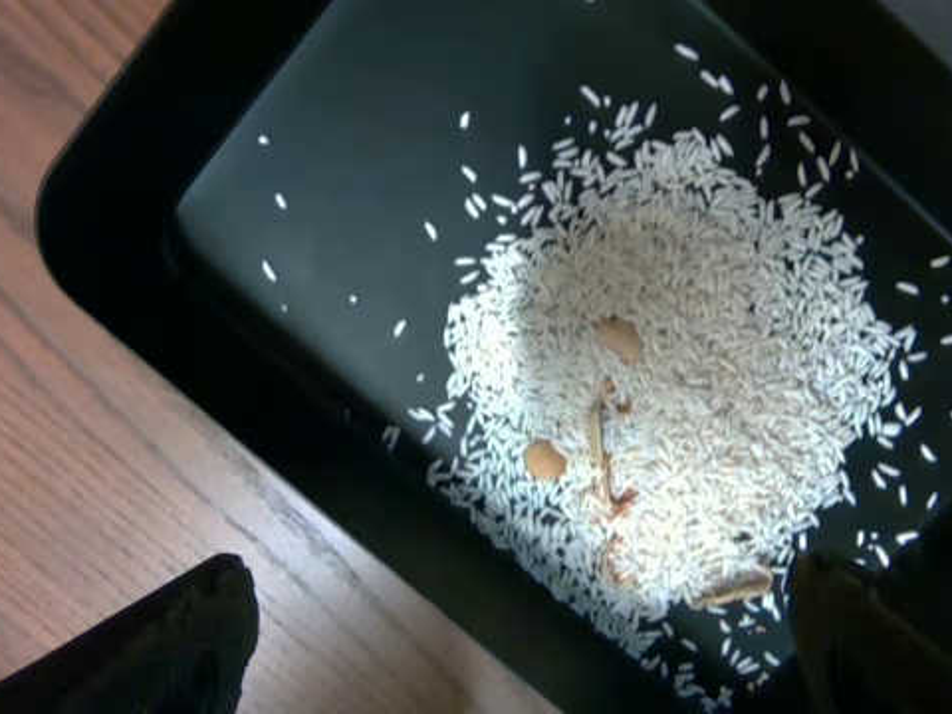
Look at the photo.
Is the gripper lined up with the black tray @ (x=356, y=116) to within 3.3 centimetres?
a) No
b) Yes
=> a)
How far in front of the tool tip does the black tray sit along the approach axis, ignoring sideways offset?
a) 4.0 centimetres
b) 9.1 centimetres
c) 13.8 centimetres
d) 6.1 centimetres
=> c)
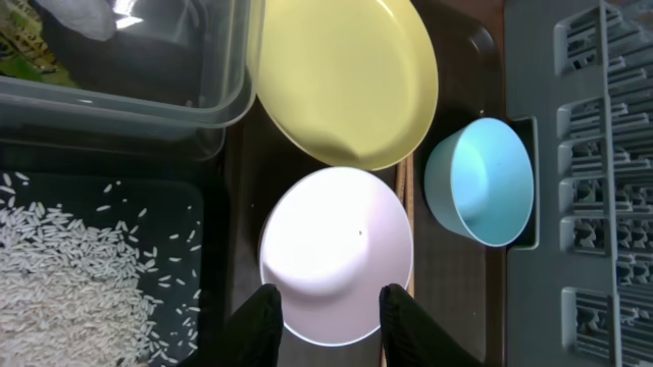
Is the gripper lined up with the white bowl @ (x=337, y=241) to within 5 centimetres?
a) No
b) Yes
=> a)
How far in front of the tool tip does the light blue bowl @ (x=480, y=171) sit along the approach axis, ignoring sideways offset?
a) 121.2 centimetres
b) 55.7 centimetres
c) 25.5 centimetres
d) 11.7 centimetres
=> c)
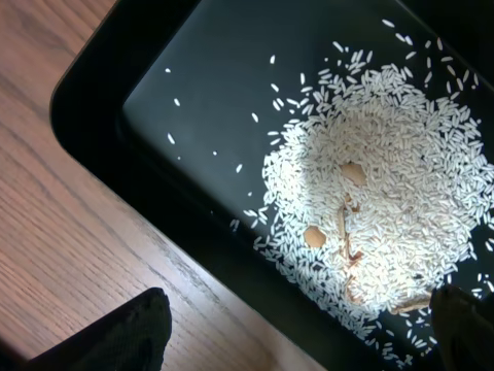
How far in front of the tool tip does the black tray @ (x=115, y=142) sit along the approach axis, ignoring sideways offset?
a) 31.8 centimetres
b) 12.2 centimetres
c) 51.3 centimetres
d) 19.7 centimetres
=> b)
